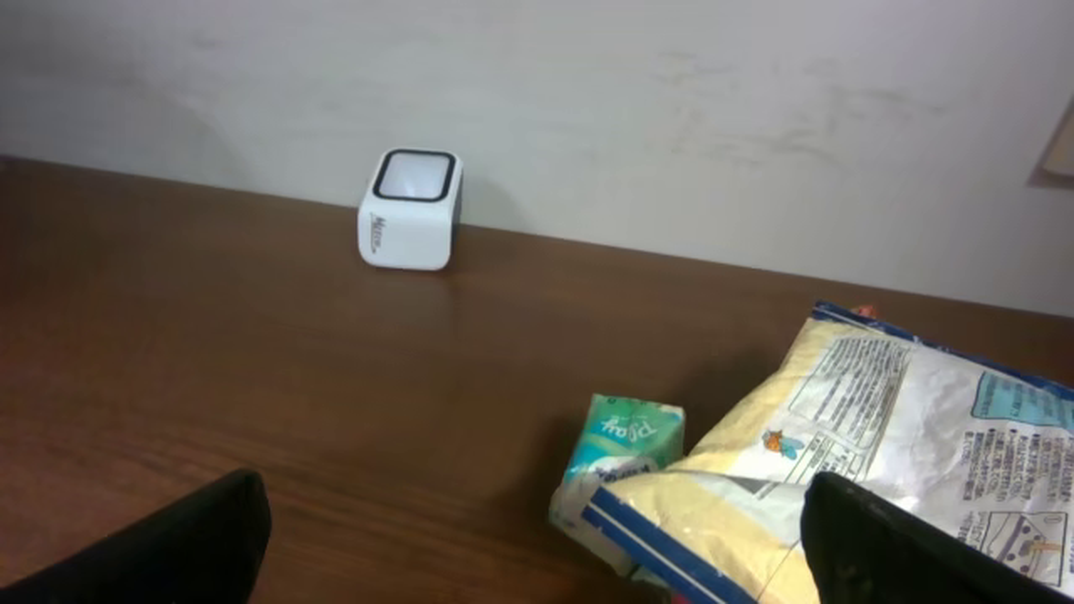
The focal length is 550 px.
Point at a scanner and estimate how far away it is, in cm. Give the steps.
Location: (411, 208)
Edge pixels: (360, 205), (458, 213)
Size in the image = √((458 - 360)² + (213 - 205)²) = 98 px
Actual size ≈ 9.4 cm
Depth = focal length × actual size / size in the image = 550 × 9.4 / 98 = 52.8 cm
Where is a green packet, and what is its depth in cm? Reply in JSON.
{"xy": [625, 445], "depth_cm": 26.9}
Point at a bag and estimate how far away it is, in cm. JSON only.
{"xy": [873, 453], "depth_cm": 22.3}
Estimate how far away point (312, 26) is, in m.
0.60
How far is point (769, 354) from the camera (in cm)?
45.8
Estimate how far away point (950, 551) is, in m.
0.07
